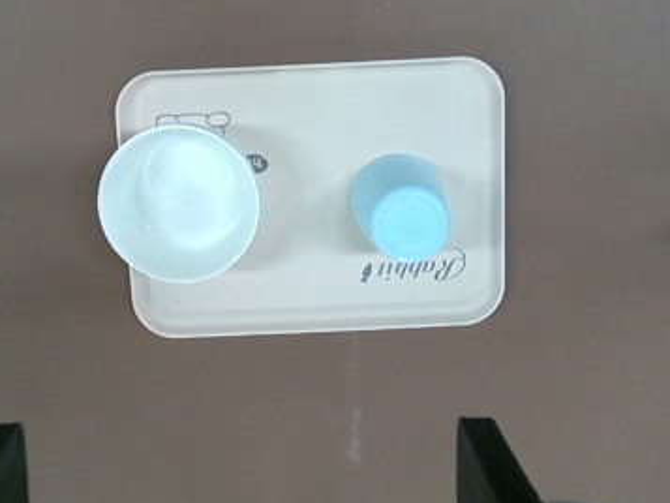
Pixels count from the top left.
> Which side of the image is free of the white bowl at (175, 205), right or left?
Right
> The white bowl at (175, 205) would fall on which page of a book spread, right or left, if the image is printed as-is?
Left
